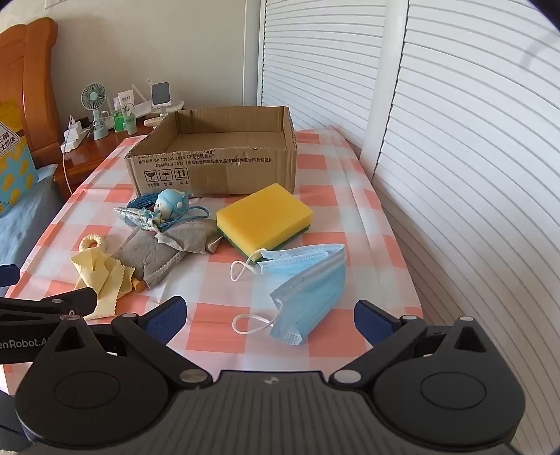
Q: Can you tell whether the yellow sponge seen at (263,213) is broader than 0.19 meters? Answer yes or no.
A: No
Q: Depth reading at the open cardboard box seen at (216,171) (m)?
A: 0.353
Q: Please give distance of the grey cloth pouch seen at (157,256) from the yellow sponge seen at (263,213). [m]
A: 0.134
